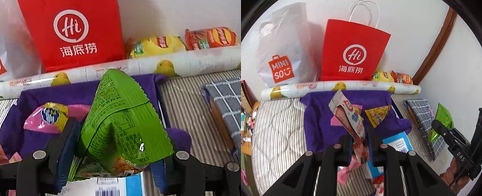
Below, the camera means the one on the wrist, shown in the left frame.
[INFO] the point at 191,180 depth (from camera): 2.5 inches
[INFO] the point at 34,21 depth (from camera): 13.7 inches
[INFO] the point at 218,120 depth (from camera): 11.9 inches
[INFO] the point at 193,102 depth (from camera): 14.2 inches
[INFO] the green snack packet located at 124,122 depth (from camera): 3.2 inches
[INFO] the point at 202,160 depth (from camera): 10.4 inches
